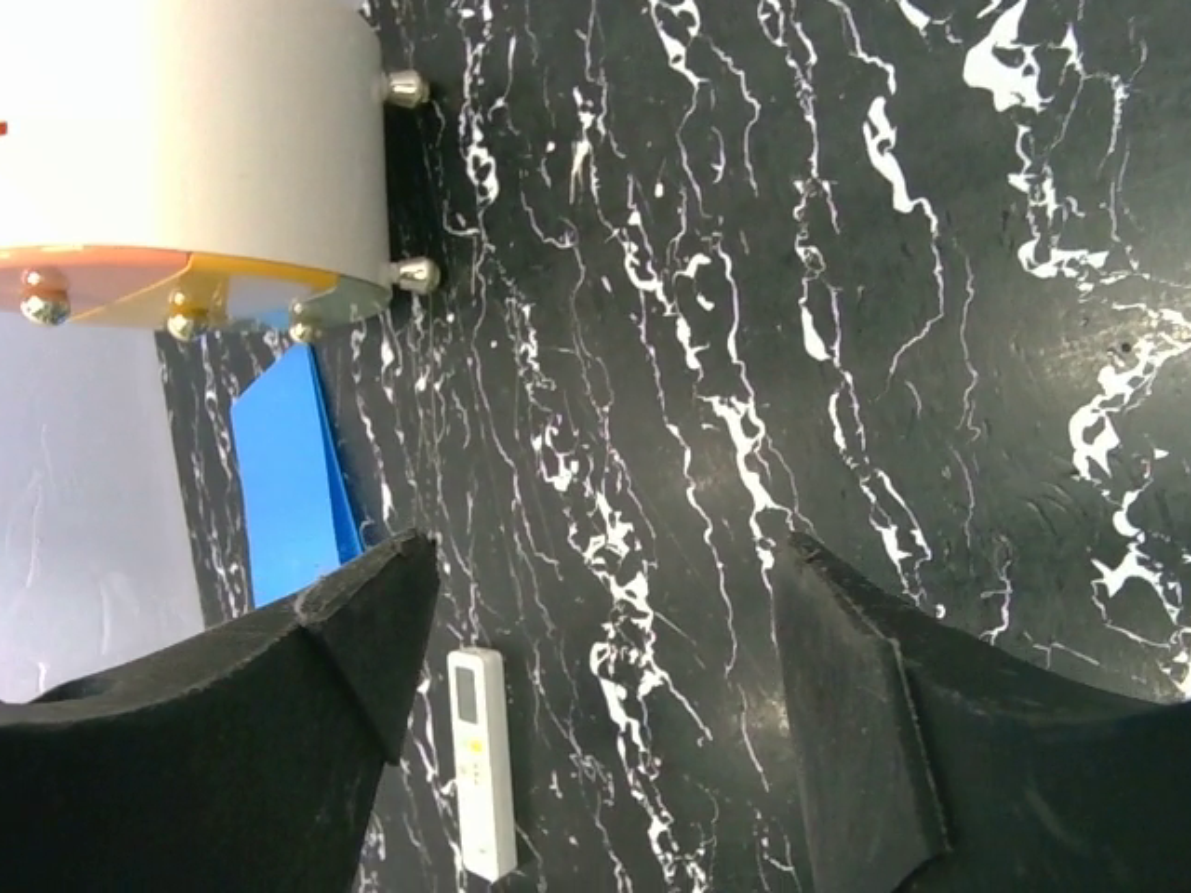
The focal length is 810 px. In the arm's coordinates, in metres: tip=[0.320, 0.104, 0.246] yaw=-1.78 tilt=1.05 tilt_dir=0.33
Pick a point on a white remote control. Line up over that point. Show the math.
White remote control: pixel (488, 836)
Going straight down, the gripper lands at: (1001, 479)
Offset right in the image ≈ -0.310 m
Offset up in the image ≈ -0.244 m
Image right, in the arm's axes = (cos(yaw), sin(yaw)) = (cos(-1.78), sin(-1.78)) = (-0.208, -0.978)
Image up, in the arm's axes = (-sin(yaw), cos(yaw)) = (0.978, -0.208)
Move = offset right × image right + offset up × image up = -0.310 × (-0.208, -0.978) + (-0.244) × (0.978, -0.208) = (-0.174, 0.354) m
Goal = tip + move = (0.320, 0.104) + (-0.174, 0.354) = (0.146, 0.458) m
Distance to move = √((-0.174)² + 0.354²) = 0.394 m
Already lined up (within 0.02 m)? 0.394 ≥ 0.02, so no
